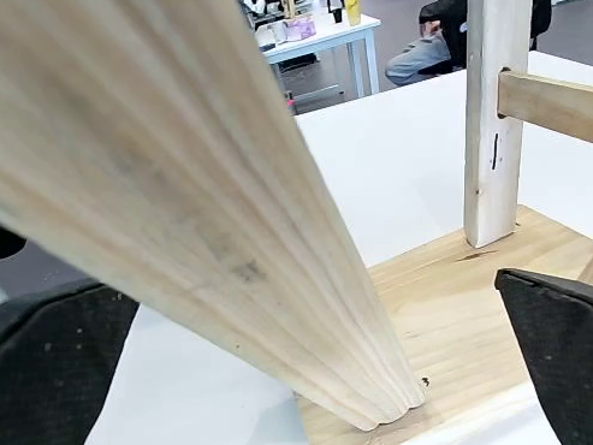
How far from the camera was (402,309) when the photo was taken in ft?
0.810

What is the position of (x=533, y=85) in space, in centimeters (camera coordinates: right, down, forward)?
(12.9, -7.4, 20.3)

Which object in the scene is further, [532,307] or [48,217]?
[532,307]

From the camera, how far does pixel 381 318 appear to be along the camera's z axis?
0.367 ft

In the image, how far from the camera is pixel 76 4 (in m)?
0.046

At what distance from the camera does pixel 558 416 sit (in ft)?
0.229

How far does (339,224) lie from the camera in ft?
0.267

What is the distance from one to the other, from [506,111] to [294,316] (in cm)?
20.7

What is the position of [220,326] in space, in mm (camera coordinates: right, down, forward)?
(-17, 23, 80)

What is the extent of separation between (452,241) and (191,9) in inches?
11.26

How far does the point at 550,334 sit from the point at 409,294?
18.9 centimetres

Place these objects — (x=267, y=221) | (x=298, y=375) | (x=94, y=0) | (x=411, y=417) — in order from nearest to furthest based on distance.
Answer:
(x=94, y=0) → (x=267, y=221) → (x=298, y=375) → (x=411, y=417)

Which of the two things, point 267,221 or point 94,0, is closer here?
point 94,0

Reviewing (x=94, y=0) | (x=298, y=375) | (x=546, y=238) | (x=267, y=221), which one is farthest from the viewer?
(x=546, y=238)

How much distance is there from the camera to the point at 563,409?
2.70 inches

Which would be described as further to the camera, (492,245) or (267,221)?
(492,245)

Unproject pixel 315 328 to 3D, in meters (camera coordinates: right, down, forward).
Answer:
(0.005, 0.029, 0.095)

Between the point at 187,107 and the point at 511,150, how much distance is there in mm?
255

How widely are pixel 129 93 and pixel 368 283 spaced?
73mm

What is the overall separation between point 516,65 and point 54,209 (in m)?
0.251

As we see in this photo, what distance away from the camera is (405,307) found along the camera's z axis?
248 mm

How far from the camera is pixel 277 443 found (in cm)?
21.6

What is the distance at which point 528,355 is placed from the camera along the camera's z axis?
82 mm
